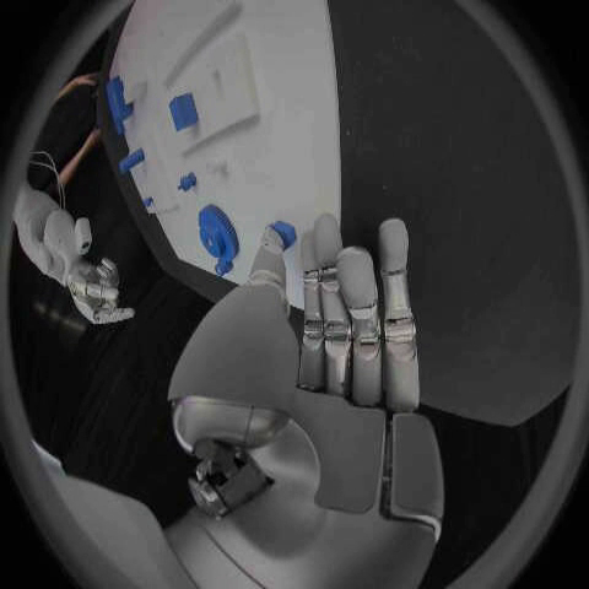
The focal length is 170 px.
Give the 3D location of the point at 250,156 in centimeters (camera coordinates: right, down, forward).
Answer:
(-3.6, -8.8, 11.5)

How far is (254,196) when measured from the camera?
14.0 cm

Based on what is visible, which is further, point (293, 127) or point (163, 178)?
point (163, 178)

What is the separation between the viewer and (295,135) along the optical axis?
9.3cm

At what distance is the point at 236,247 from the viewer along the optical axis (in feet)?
0.615

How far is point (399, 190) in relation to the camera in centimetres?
8.9

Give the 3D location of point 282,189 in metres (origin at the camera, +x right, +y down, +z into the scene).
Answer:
(-0.011, -0.066, 0.124)

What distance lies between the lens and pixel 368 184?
3.81 inches

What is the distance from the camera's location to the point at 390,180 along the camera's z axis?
0.088 m

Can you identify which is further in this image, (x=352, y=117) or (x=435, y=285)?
(x=435, y=285)

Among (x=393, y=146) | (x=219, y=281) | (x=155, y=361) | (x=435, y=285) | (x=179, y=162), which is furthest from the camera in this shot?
(x=155, y=361)

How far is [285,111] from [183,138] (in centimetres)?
11.5

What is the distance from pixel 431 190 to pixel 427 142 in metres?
0.024

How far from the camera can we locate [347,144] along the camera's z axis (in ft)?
0.285

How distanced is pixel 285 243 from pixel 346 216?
53mm

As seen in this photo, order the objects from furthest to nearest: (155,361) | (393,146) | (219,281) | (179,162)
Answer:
(155,361) → (219,281) → (179,162) → (393,146)

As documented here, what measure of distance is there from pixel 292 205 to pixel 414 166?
91mm

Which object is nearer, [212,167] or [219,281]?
[212,167]

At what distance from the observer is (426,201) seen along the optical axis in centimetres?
8.4

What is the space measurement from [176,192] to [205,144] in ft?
0.334

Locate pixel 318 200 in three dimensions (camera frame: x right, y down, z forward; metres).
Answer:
(0.016, -0.055, 0.118)

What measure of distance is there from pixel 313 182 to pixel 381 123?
2.18 inches

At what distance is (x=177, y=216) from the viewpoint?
0.736 feet
